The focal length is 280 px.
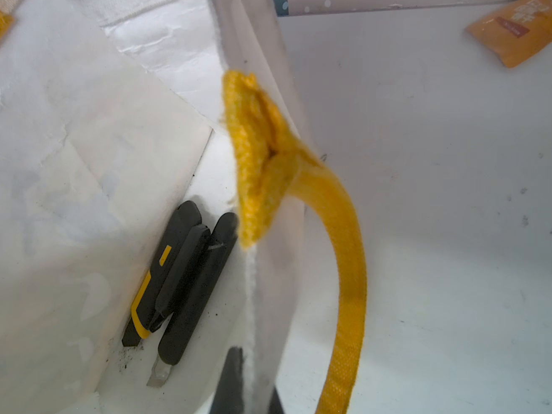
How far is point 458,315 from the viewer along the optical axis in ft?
0.806

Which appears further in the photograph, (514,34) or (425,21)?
(425,21)

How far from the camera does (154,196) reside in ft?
0.872

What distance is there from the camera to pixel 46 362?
218mm

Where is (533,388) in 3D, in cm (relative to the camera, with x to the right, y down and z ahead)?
(17.8, 11.9, 22.5)

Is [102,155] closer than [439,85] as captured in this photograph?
Yes

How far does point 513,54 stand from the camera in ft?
0.971

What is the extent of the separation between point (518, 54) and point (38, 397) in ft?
1.706

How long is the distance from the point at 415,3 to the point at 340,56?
128 millimetres

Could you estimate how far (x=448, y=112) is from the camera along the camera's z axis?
0.982 feet

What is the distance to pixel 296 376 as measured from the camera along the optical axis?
251mm

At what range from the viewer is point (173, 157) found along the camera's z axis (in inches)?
10.69

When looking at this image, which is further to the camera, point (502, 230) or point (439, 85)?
point (439, 85)

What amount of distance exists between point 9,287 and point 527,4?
512 mm

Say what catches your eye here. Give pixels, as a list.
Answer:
- pouch wall (248,28)

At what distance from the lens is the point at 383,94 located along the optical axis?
319 millimetres

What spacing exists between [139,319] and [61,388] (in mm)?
81

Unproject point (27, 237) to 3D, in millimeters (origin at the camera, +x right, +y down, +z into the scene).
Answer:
(-180, 20, 185)
